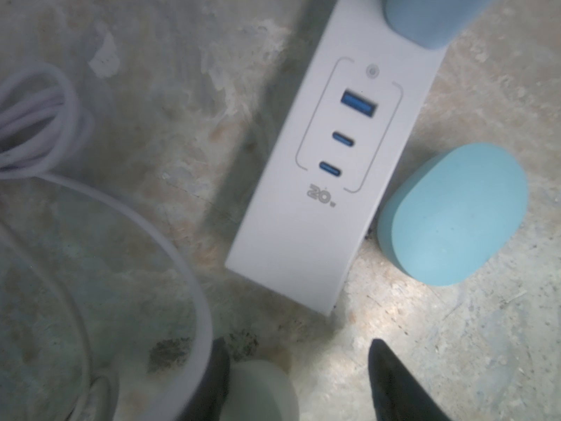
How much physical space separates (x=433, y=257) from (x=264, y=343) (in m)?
0.087

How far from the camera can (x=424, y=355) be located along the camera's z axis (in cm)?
11.3

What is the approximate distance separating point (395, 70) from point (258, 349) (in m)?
0.129

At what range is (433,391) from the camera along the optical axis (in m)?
0.113

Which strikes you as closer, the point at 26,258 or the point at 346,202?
the point at 346,202

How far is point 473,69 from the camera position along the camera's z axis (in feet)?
0.361

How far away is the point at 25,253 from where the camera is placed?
126mm

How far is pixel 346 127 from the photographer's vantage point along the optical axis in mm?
85

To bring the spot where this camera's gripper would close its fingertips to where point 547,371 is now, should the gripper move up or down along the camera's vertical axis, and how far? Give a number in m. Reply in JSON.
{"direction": "down", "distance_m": 0.025}

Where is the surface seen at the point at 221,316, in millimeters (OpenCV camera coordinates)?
(-29, 50, 120)

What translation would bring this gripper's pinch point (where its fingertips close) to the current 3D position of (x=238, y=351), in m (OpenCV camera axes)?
(-0.028, 0.014, 0.025)

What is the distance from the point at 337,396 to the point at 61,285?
148mm

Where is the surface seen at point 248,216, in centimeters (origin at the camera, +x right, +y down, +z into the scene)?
(-1.2, 0.2, 8.9)

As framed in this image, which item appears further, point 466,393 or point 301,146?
point 466,393

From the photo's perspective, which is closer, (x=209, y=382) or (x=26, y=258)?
(x=209, y=382)

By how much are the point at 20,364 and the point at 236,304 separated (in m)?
0.112

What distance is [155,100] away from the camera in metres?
0.120

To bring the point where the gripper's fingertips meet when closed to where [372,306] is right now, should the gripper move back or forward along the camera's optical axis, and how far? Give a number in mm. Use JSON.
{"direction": "forward", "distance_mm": 21}

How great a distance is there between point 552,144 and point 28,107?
0.251 m

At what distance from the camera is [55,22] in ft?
0.403

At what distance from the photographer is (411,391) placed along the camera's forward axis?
0.211 feet

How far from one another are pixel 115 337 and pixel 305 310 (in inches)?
3.76

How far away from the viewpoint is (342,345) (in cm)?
11.6

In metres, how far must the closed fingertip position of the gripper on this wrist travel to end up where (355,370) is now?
0.045

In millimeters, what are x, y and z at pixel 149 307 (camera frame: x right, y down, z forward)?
(-65, 45, 122)
